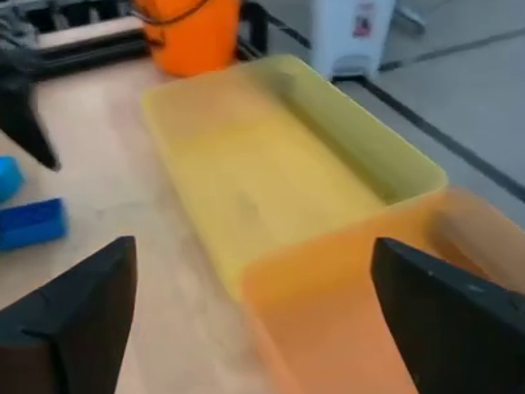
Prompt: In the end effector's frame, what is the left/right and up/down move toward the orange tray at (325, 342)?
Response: To line the gripper up with the orange tray at (325, 342) in its own frame, it should move 6.4 cm right and 15.3 cm down.

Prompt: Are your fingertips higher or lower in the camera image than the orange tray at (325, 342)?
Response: The fingertips are higher in the camera image.

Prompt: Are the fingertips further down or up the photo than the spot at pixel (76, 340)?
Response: In the photo, the fingertips appear further up.

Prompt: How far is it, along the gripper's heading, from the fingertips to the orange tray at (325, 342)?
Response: Ignoring sideways offset, the orange tray at (325, 342) is ahead of the fingertips along the gripper's axis by 14.2 cm.

